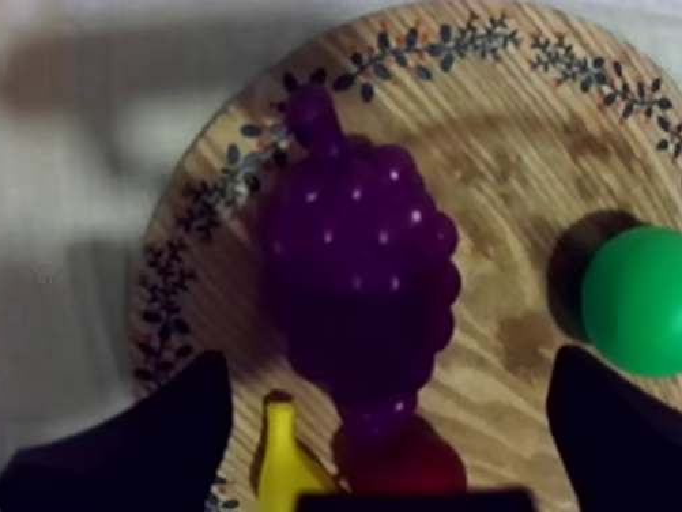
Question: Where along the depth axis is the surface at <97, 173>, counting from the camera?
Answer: ~202 mm

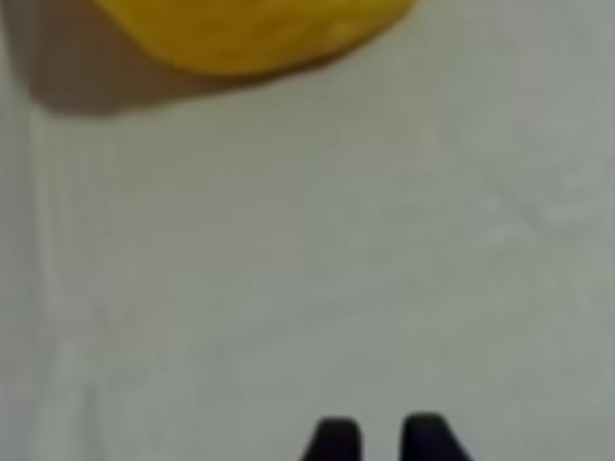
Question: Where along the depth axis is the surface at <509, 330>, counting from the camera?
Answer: ~327 mm

